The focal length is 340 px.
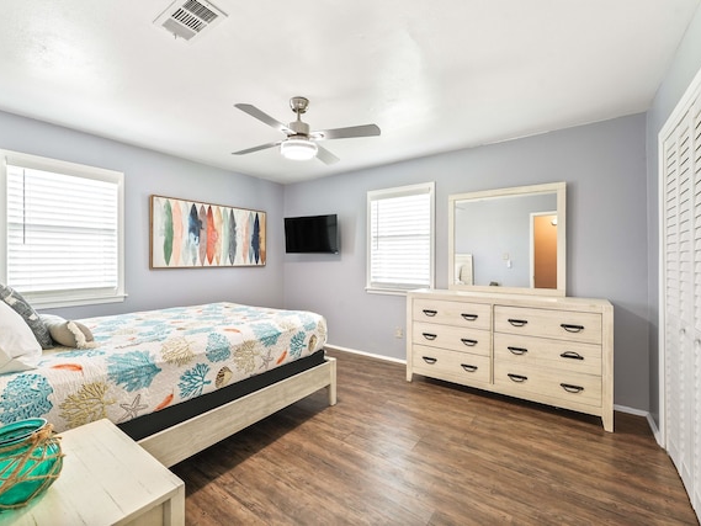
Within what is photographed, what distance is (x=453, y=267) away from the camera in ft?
11.9

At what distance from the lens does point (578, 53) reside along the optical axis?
1.97m

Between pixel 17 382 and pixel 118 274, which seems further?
pixel 118 274

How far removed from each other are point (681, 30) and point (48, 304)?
183 inches

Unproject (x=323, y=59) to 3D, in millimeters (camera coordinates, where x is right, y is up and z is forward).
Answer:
(-164, 1205, 1986)

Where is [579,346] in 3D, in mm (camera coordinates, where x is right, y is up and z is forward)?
(1713, -628, 2577)

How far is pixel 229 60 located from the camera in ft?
6.52

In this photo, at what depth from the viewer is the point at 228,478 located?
6.18 feet

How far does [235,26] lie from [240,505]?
2.43 metres

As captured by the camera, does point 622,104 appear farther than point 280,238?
No

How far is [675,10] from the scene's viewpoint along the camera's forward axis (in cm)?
164

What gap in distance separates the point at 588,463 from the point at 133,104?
3.93 metres

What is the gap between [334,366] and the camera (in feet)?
9.47

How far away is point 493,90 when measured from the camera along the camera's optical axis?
2383 millimetres

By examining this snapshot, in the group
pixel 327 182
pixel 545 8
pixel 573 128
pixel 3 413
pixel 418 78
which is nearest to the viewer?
pixel 3 413

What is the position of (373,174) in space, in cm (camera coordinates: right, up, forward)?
(29, 113, 427)

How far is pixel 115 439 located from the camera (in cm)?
122

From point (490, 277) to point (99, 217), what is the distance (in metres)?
3.85

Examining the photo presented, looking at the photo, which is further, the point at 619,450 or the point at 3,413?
the point at 619,450

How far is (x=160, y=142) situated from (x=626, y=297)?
443 cm

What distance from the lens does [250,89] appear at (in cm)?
231

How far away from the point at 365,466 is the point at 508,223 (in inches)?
98.7

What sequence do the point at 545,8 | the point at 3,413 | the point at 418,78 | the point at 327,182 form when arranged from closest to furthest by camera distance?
1. the point at 3,413
2. the point at 545,8
3. the point at 418,78
4. the point at 327,182
